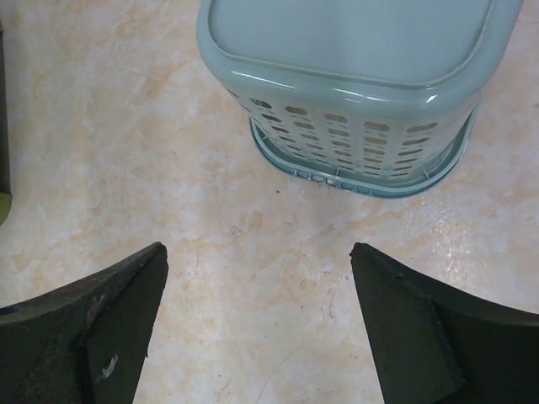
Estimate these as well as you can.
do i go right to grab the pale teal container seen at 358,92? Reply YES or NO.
YES
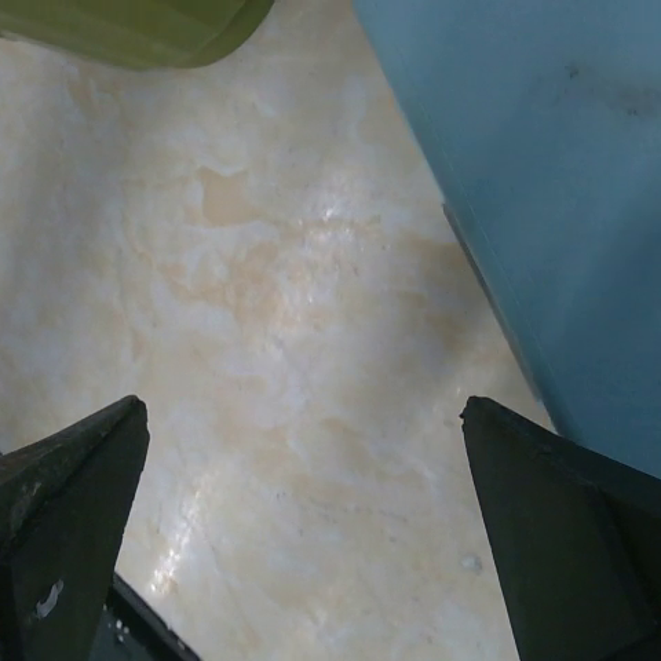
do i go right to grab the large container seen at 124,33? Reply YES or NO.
NO
